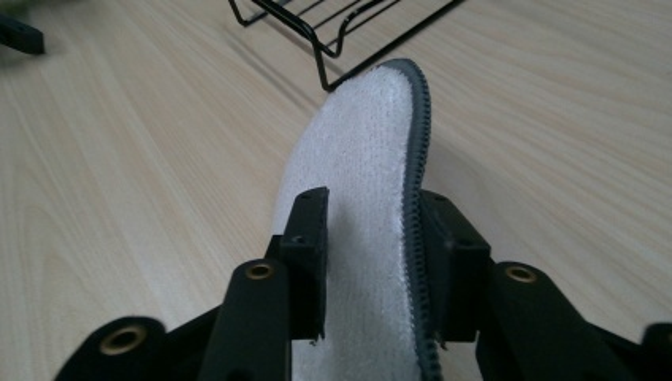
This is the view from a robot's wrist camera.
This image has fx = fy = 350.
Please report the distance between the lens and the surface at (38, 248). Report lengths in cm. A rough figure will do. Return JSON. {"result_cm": 19}
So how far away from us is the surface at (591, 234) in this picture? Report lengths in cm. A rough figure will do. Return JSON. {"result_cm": 15}
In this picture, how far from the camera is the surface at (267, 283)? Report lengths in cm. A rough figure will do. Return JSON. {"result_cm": 7}
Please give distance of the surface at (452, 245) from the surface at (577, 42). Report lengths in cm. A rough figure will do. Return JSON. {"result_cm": 22}
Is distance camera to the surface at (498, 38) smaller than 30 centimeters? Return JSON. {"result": true}
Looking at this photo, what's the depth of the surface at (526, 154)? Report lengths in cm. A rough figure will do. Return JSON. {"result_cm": 18}
